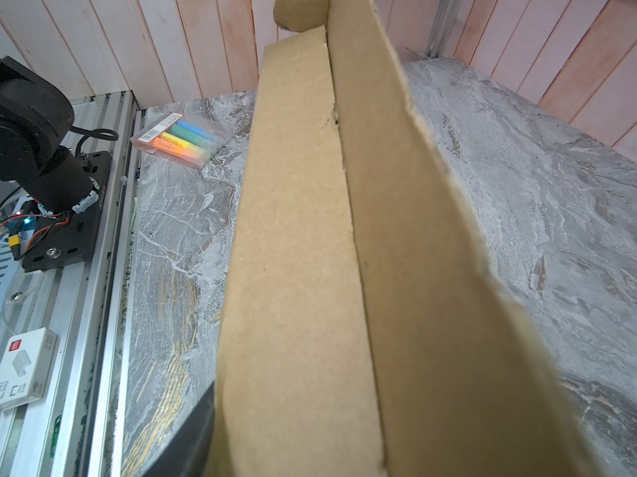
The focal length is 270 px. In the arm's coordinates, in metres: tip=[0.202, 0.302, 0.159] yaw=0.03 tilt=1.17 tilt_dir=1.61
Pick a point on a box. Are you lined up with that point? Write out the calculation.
Box: at (28, 353)
Going straight down, the gripper lands at: (292, 385)
Offset right in the image ≈ -0.234 m
Offset up in the image ≈ 0.057 m
Image right, in the arm's axes = (cos(yaw), sin(yaw)) = (cos(0.03), sin(0.03)) = (1.000, 0.030)
Image up, in the arm's axes = (-sin(yaw), cos(yaw)) = (-0.030, 1.000)
Move = offset right · image right + offset up · image up = -0.234 · (1.000, 0.030) + 0.057 · (-0.030, 1.000) = (-0.236, 0.050) m
Goal = tip + move = (0.202, 0.302) + (-0.236, 0.050) = (-0.034, 0.352) m
Length of the move = √((-0.236)² + 0.050²) = 0.241 m
Lined up (within 0.02 m)? 0.241 ≥ 0.02, so no
